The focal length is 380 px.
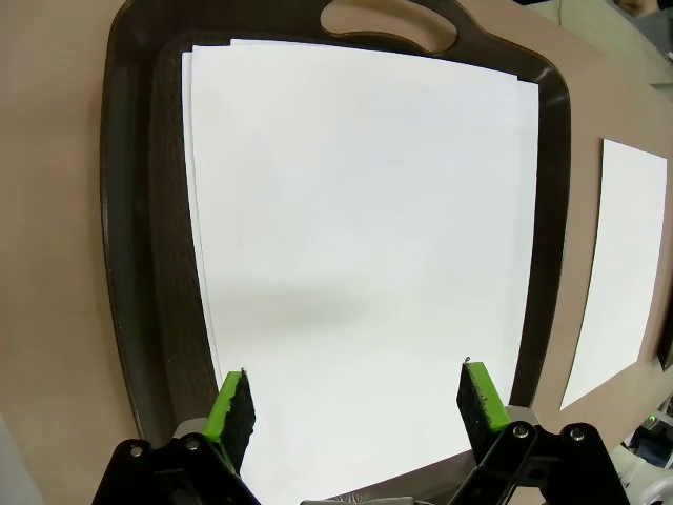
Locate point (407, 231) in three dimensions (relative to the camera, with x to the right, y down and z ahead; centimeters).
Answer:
(4.0, -2.2, 22.3)

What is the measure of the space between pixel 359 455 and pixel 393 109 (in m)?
0.23

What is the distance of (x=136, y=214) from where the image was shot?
16.1 centimetres

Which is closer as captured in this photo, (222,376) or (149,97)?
(149,97)

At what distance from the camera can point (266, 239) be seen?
19.2 centimetres

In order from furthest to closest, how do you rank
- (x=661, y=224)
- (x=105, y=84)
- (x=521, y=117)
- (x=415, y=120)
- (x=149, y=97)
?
(x=661, y=224), (x=521, y=117), (x=415, y=120), (x=149, y=97), (x=105, y=84)

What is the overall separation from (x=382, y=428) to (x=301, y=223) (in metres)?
0.16

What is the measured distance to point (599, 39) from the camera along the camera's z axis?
10.56 inches

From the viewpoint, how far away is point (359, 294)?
0.22 metres

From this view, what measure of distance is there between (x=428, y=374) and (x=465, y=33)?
23.0 cm

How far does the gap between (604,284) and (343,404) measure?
310mm

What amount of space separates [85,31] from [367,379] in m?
0.26

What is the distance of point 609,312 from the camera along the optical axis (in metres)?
0.36

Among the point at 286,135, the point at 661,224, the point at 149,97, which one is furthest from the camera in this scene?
the point at 661,224

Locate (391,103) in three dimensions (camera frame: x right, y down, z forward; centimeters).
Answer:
(2.9, -9.3, 20.0)

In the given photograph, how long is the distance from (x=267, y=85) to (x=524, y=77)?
181mm

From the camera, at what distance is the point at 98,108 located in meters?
0.14

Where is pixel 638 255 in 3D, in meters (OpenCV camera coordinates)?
(0.371, -0.017, 0.369)

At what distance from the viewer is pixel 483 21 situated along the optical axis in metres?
0.21

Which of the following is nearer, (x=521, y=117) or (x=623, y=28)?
(x=521, y=117)

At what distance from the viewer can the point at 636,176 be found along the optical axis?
1.092 feet

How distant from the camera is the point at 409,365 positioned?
249 mm

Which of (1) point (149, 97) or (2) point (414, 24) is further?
(2) point (414, 24)
